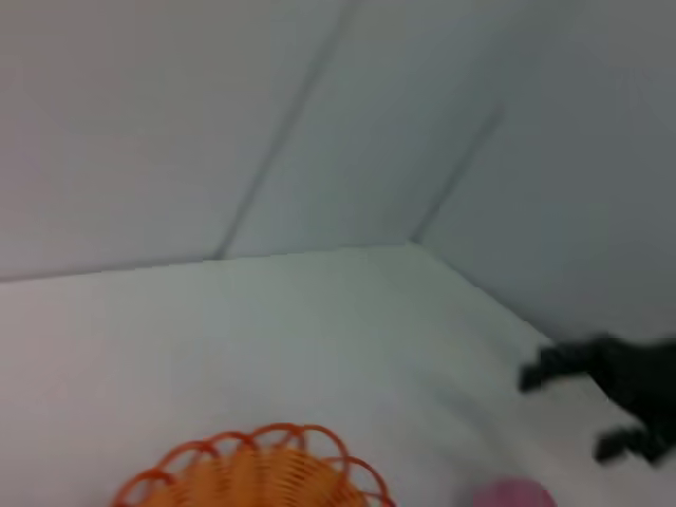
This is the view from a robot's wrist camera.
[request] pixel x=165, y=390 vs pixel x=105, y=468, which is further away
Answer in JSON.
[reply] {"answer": "pixel x=165, y=390"}
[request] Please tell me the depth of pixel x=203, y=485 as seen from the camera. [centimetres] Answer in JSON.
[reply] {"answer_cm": 33.2}
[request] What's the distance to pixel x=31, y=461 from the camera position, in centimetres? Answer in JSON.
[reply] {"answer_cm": 32.6}
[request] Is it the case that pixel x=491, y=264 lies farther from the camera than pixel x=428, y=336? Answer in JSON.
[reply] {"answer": true}
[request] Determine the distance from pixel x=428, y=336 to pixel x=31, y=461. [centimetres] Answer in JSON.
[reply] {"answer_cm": 43.8}
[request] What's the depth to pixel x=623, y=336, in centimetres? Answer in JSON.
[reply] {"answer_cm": 81.9}
